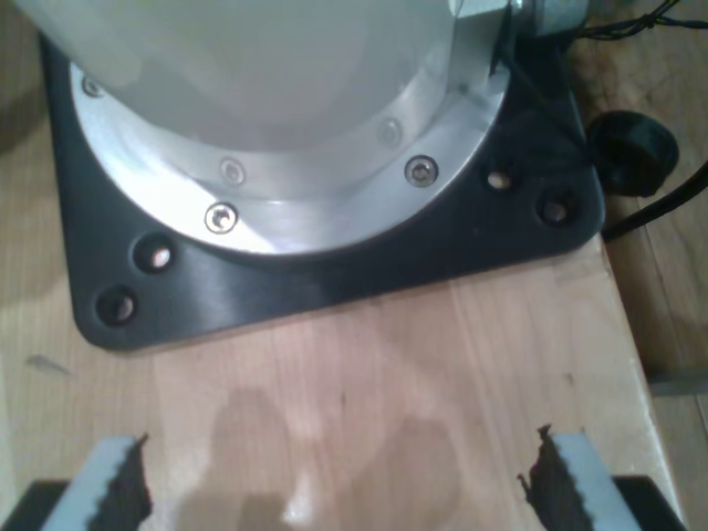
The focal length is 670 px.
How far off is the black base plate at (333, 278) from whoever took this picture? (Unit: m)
0.19 m.

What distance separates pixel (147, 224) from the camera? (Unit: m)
0.19 m.

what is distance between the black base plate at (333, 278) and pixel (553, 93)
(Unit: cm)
8 cm.

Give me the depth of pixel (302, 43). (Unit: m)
0.11 m.

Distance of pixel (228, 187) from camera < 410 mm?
Yes.

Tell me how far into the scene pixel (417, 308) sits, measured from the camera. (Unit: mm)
186 mm.

